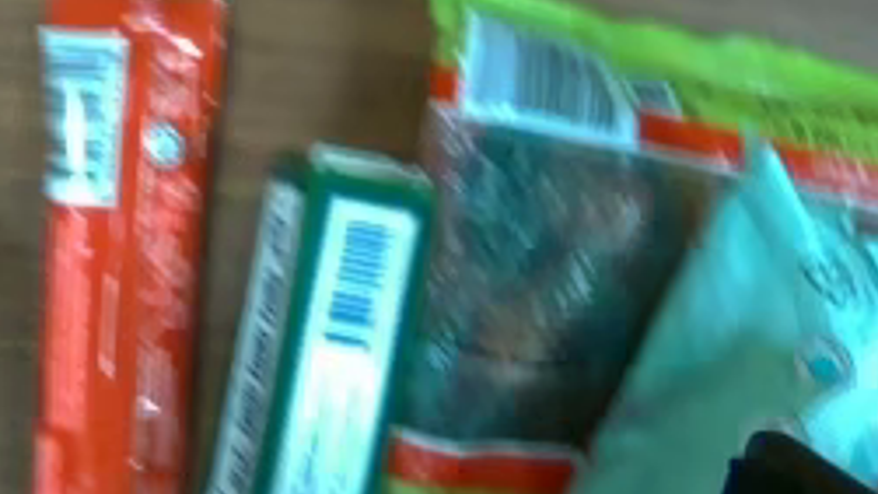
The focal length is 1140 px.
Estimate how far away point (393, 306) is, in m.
0.21
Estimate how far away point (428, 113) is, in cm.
23.1
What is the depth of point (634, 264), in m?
0.23
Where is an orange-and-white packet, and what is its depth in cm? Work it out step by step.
Position in the image: (131, 40)
Edge pixels: (44, 352), (191, 357)
Size in pixels = √((191 − 44)² + (357 − 352)²) = 147 px
Physical size ≈ 2.8 cm
Distance from the camera = focal length × physical size / size in pixels = 1140 × 2.8 / 147 = 21.7 cm
